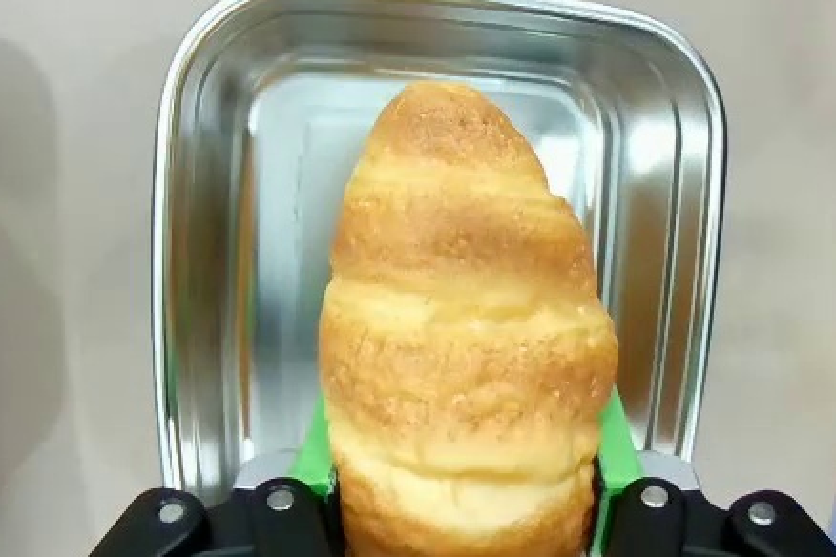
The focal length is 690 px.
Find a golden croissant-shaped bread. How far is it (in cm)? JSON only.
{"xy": [462, 351], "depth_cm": 9.9}
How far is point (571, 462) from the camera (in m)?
0.105
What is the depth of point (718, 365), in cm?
22.2
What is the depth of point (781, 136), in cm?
21.9
